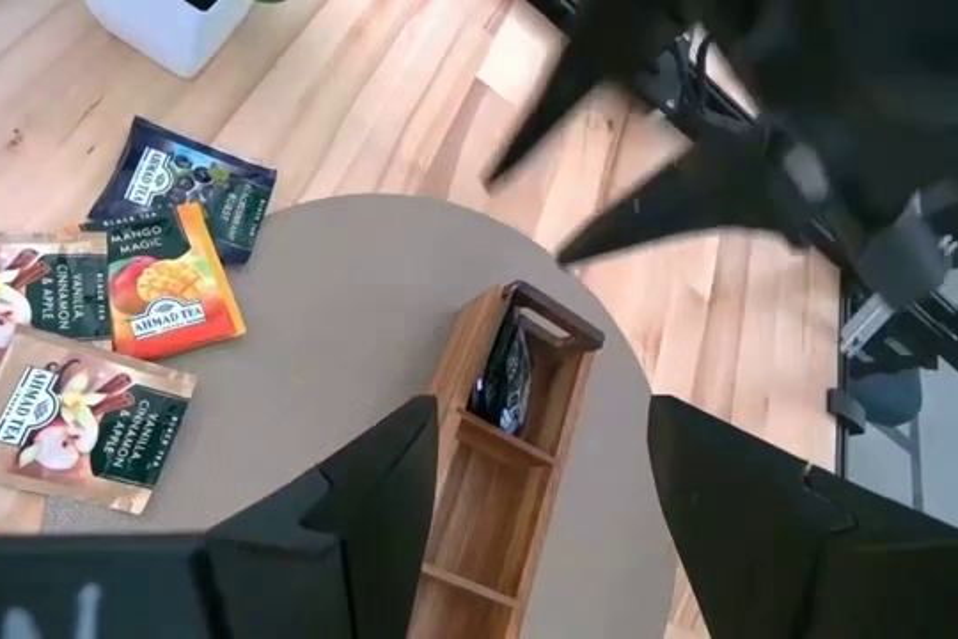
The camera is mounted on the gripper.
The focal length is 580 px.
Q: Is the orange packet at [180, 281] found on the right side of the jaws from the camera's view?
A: nope
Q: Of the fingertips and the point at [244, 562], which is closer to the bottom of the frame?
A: the point at [244, 562]
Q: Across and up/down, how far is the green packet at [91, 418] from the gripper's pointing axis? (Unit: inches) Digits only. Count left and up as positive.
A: 7.6, -2.8
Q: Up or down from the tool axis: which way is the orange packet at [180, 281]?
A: down
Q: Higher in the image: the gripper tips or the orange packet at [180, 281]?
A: the orange packet at [180, 281]
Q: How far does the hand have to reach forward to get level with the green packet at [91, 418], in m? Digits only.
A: 0.130
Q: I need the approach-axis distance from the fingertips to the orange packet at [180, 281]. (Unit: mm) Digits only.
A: 185
